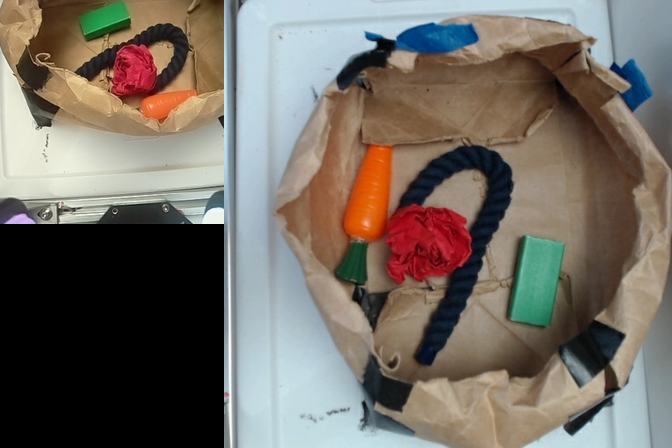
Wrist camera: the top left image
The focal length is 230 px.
What depth does the camera see the surface at 176,187 at in millimetres? 270
distance the green block at 104,19 and the paper basket at 108,112
Measure in millimetres. 176
Using depth, how far is the surface at 176,187 from the surface at 45,10 in millimetres? 288
What distance is the green block at 104,19 from the camera at in millimetres? 291
From this vantage point, how far off is the paper basket at 108,112 in millimetres? 158
Given the surface at 188,216 and the surface at 60,89, return the one farther from the camera. surface at 188,216
Could you estimate how far the surface at 45,10 is from the camera in millimetres? 313
